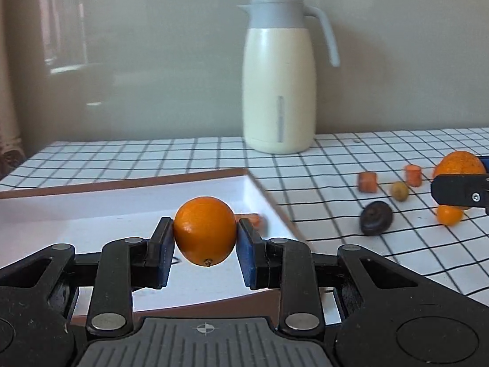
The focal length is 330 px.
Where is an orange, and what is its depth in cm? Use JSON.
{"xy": [204, 223], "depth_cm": 13.7}
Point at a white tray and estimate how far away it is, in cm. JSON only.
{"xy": [15, 223], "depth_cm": 37.2}
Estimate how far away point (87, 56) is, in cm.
67.2
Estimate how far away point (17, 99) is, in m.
0.709
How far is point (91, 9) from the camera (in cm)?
63.9
